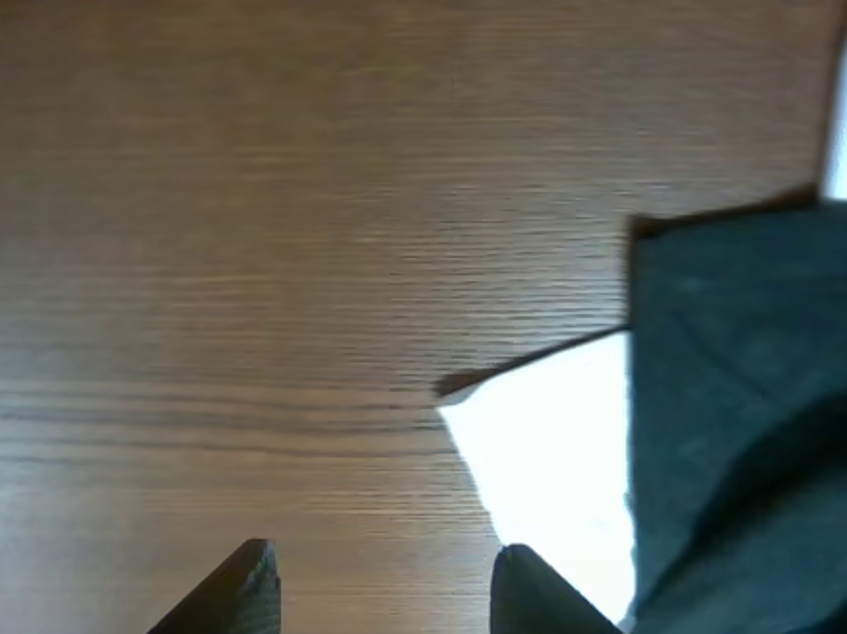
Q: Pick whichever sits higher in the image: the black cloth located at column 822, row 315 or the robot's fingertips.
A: the black cloth located at column 822, row 315
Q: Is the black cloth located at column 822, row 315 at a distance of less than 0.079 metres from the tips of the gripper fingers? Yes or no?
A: no
